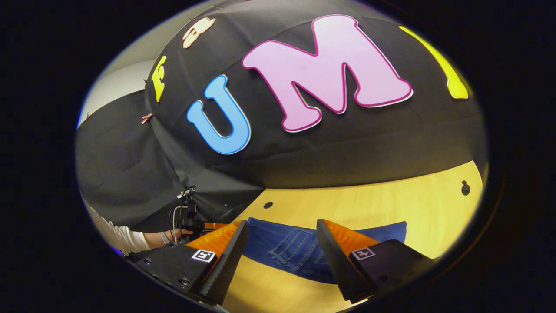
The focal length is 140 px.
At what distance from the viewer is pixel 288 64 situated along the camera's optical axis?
26.1 cm

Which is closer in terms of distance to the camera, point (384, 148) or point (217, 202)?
point (384, 148)

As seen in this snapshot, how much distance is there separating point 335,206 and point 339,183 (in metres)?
0.098

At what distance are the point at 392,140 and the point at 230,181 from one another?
0.738 metres

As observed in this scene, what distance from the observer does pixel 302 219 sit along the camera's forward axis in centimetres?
43.9

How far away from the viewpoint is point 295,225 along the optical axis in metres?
0.429

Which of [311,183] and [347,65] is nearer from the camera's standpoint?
[347,65]

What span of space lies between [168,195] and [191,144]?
497 mm

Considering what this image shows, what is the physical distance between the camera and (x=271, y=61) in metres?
0.271

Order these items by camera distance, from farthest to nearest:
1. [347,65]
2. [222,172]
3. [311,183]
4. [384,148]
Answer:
[222,172], [311,183], [384,148], [347,65]

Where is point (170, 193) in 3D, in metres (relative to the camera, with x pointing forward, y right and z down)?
(0.723, -0.748, 0.262)

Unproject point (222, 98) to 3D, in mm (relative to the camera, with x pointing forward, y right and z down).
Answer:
(401, -191, -237)

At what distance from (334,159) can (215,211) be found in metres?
0.850

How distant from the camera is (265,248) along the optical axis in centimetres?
35.7

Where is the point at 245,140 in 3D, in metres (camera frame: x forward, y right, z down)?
(0.475, -0.119, -0.077)

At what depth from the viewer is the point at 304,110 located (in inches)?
12.87

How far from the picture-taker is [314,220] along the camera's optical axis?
412 millimetres

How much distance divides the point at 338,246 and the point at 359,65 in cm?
34.6

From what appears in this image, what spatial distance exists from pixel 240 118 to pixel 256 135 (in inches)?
3.38

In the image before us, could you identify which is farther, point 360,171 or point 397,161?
point 360,171

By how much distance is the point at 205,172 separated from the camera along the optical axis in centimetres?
73.6

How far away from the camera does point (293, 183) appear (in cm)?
58.1

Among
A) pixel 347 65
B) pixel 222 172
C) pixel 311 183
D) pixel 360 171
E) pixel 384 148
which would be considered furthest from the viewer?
pixel 222 172
